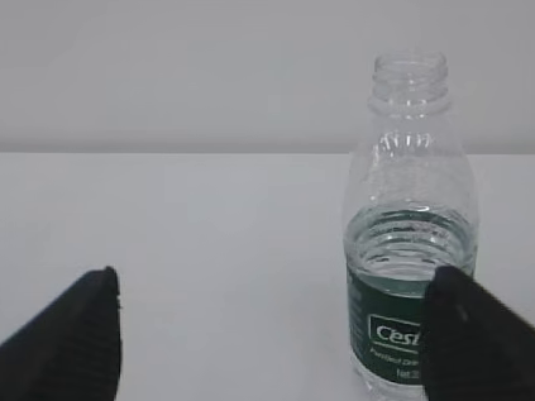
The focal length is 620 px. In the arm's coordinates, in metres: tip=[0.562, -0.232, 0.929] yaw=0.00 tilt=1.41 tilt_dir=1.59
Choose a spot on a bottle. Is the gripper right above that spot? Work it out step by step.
Bottle: pixel (410, 201)
Where the gripper would land: below the image
Gap right in the image ~ 0.059 m
Gap up in the image ~ 0.126 m
Image right, in the arm's axes = (cos(yaw), sin(yaw)) = (cos(0.00), sin(0.00)) = (1.000, 0.000)
Image up, in the arm's axes = (-sin(yaw), cos(yaw)) = (0.000, 1.000)
Move = gap right * image right + gap up * image up = 0.059 * (1.000, 0.000) + 0.126 * (0.000, 1.000) = (0.059, 0.126) m
Target = tip + move = (0.562, -0.232) + (0.059, 0.126) = (0.621, -0.106) m
Distance to move = sqrt(0.059**2 + 0.126**2) = 0.139 m
Lined up (within 0.02 m)? 0.139 >= 0.02, so no
